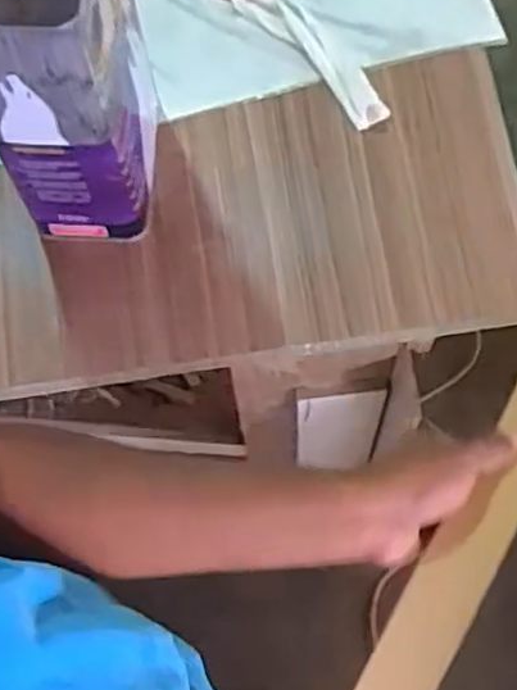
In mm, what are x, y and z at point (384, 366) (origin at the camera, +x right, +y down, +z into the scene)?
(173, 33, 1107)

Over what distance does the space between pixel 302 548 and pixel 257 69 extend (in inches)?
22.56

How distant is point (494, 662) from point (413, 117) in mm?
1046

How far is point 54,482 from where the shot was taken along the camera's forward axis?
1.475 ft

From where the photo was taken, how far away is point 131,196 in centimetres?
73.1

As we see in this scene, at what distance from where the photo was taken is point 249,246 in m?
0.789

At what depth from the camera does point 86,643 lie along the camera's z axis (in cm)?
33.8

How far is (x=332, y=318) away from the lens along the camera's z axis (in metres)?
0.739

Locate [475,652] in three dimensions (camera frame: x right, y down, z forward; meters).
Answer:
(0.417, 0.592, 1.451)

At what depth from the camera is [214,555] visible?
46.1 centimetres

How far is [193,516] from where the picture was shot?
45.2cm

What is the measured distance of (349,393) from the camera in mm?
1123

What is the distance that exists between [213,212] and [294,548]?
16.55 inches

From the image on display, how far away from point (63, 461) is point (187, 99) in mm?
551

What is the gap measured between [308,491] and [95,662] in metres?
0.165

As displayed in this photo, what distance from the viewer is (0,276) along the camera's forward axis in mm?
800

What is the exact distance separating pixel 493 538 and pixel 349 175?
1.337ft

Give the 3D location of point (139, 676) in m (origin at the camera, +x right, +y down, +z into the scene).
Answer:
(-0.058, 0.160, 0.373)
